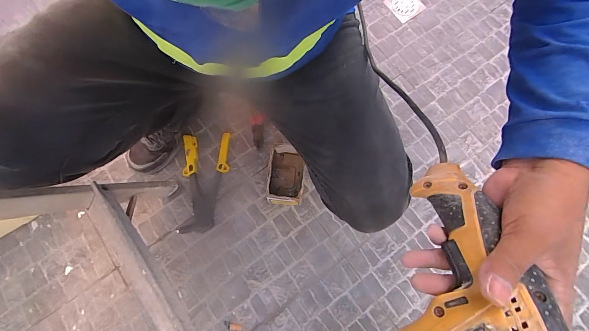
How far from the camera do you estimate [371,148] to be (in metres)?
0.429

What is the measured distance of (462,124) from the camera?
796mm

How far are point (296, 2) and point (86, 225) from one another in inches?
29.43

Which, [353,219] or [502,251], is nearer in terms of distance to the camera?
[502,251]

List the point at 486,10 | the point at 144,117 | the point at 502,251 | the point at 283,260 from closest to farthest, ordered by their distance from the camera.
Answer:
the point at 502,251, the point at 144,117, the point at 283,260, the point at 486,10

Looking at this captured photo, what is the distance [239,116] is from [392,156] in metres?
0.471

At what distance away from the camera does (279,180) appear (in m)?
0.718

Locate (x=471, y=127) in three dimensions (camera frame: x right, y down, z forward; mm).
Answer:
(496, -106, 801)

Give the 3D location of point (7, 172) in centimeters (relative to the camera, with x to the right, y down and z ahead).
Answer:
(-29.7, 0.7, 29.5)

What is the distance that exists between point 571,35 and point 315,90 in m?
0.294

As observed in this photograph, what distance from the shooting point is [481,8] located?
2.953 feet

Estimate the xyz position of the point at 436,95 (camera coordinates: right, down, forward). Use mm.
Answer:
(411, -203, 825)

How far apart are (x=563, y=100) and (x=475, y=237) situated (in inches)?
4.98

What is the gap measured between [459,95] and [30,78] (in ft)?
3.048

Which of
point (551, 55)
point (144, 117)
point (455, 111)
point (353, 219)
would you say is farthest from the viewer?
point (455, 111)

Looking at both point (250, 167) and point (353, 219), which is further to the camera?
point (250, 167)

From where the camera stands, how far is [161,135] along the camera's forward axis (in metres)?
0.696

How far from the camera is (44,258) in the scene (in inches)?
26.73

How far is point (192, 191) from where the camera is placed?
71.7 cm

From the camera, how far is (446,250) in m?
0.235

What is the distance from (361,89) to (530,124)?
239 millimetres

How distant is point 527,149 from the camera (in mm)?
233

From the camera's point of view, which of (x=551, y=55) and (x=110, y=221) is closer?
(x=551, y=55)
